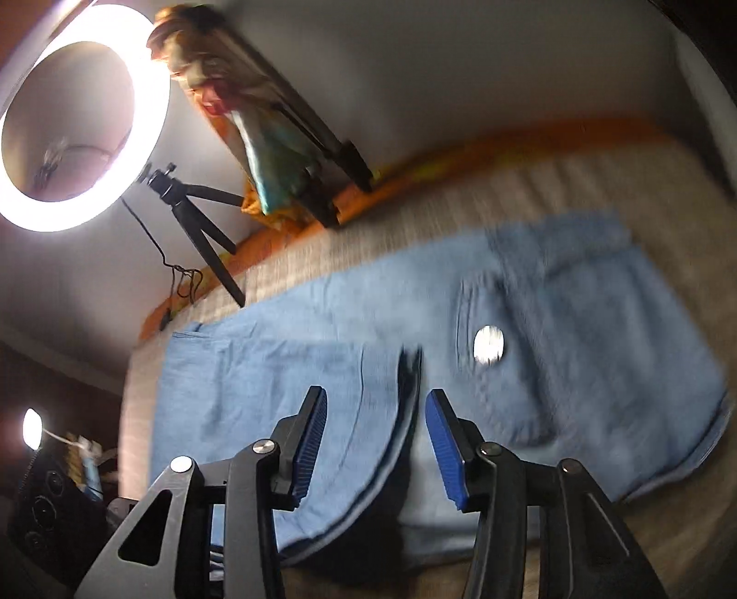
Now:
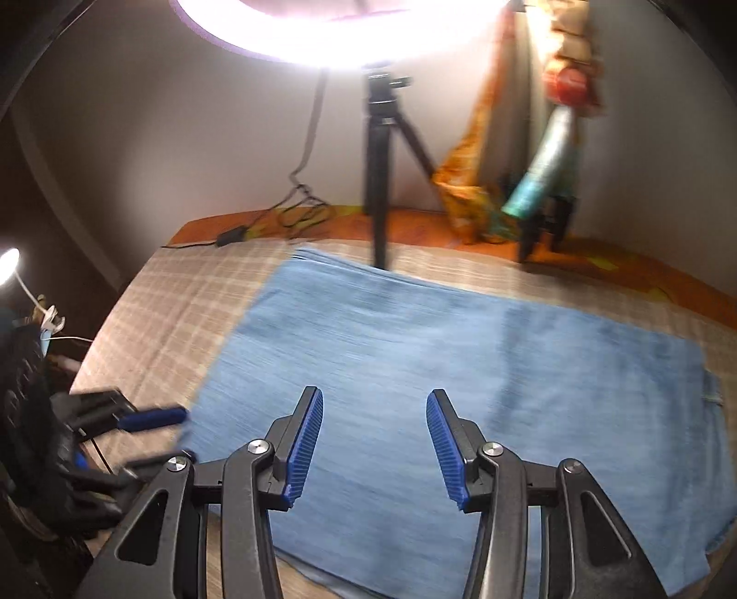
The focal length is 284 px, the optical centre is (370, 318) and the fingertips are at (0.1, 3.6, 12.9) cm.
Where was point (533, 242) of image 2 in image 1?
[325, 206]
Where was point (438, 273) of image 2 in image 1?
[273, 278]
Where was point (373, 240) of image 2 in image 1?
[222, 283]
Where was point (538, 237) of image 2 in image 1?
[335, 196]
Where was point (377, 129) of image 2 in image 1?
[177, 210]
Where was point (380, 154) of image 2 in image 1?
[188, 226]
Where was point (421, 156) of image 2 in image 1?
[227, 199]
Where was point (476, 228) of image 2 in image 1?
[292, 220]
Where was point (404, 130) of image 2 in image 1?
[197, 194]
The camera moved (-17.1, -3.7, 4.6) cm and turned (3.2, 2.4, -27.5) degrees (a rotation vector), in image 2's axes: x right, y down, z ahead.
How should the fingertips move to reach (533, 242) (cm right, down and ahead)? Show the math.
In image 1: (325, 206)
Lens distortion: too large to triangulate
Depth ≈ 25.0 cm
Right of the camera ≈ 16.7 cm
Down from the camera ≈ -7.8 cm
Offset = (right, down, depth) - fingertips = (16.7, -7.8, 25.0) - (0.1, 3.6, 12.9) = (16.6, -11.4, 12.1) cm
Between the fingers? no
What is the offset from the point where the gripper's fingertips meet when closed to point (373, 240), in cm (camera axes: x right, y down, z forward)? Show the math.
In image 1: (222, 283)
Lens distortion: too large to triangulate
Depth ≈ 28.5 cm
Right of the camera ≈ 0.3 cm
Down from the camera ≈ -8.0 cm
Offset = (right, down, depth) - fingertips = (0.3, -8.0, 28.5) - (0.1, 3.6, 12.9) = (0.2, -11.6, 15.6) cm
Between the fingers? no
